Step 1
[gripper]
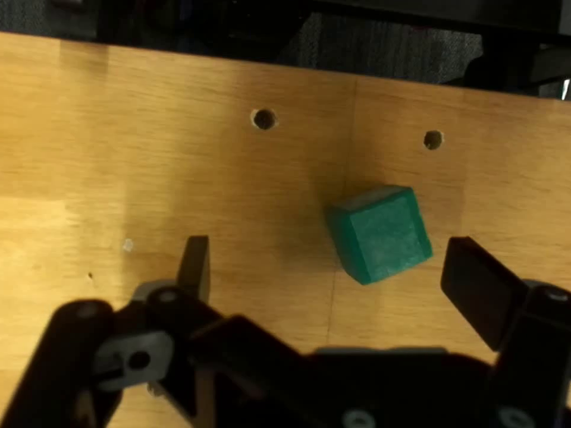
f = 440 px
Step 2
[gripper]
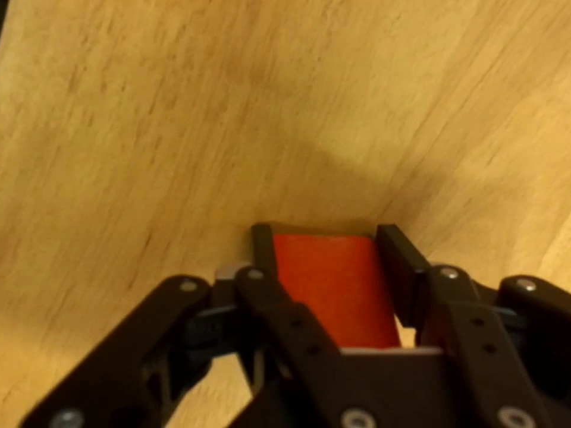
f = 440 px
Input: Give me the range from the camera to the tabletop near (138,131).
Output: Approx. 149 millimetres.
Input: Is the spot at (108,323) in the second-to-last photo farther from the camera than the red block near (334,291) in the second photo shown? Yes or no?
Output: No.
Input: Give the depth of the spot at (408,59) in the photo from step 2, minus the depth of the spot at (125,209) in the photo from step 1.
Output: -31 millimetres.
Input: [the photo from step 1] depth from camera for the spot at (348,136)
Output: Approx. 205 millimetres.
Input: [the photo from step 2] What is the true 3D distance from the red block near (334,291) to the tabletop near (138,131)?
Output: Approx. 88 millimetres.
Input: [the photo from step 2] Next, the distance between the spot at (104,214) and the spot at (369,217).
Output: Approx. 100 millimetres.
